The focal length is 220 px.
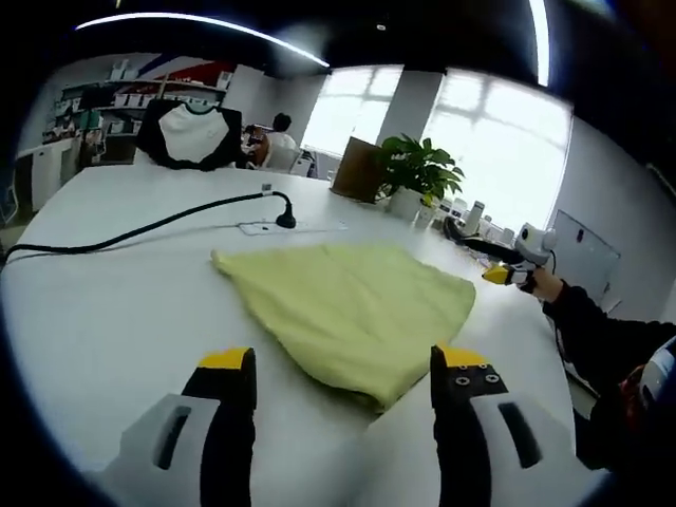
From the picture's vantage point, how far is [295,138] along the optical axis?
12.991 feet

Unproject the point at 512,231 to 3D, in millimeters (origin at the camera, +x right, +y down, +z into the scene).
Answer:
(822, -91, 861)

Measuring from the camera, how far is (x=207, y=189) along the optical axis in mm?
443

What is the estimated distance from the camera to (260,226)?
34.9cm

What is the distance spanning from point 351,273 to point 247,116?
515.0 centimetres

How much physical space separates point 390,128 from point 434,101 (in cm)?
72.8

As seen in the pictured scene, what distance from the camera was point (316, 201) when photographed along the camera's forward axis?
0.66 metres

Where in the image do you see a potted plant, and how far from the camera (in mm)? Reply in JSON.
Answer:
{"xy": [417, 174], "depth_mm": 842}

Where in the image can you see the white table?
(95,317)

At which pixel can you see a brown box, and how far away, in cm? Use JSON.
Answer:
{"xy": [354, 169], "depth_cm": 88.8}

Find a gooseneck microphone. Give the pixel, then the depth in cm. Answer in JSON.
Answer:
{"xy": [283, 220], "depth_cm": 37.8}

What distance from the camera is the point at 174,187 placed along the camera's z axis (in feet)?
1.26

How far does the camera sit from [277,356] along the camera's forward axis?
5.82 inches

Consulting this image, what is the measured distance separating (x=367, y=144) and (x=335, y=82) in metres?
3.56

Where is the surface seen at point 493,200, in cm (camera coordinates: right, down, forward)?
(157.2, -53.2, 192.9)

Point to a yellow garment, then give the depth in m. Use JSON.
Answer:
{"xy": [349, 306], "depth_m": 0.229}

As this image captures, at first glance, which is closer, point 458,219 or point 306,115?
point 458,219

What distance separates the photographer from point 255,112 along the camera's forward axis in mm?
3982

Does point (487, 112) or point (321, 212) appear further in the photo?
point (487, 112)

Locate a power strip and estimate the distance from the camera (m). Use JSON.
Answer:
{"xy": [264, 227], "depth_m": 0.348}

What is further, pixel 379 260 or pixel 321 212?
pixel 321 212

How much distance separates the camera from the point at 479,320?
30.0 cm

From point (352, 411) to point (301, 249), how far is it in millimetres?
238
